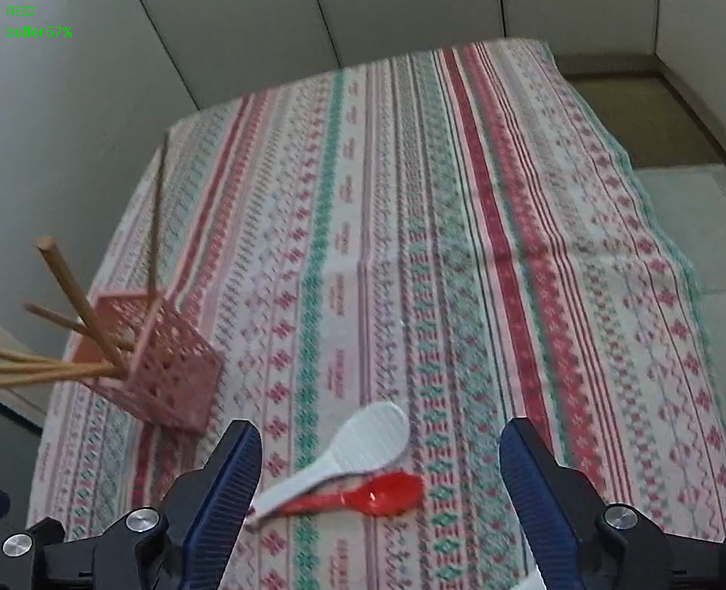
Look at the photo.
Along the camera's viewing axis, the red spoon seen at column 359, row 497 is 0.285 m out.
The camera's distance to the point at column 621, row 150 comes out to 0.412 m.
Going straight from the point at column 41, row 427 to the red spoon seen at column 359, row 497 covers 0.420 m.
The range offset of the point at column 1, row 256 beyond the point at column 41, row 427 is 0.086 m.
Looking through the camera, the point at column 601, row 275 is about 0.329 m away.
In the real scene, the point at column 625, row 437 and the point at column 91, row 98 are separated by 0.975 m, point to point.
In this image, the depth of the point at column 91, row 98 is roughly 0.735 m.
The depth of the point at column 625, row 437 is 0.261 m.
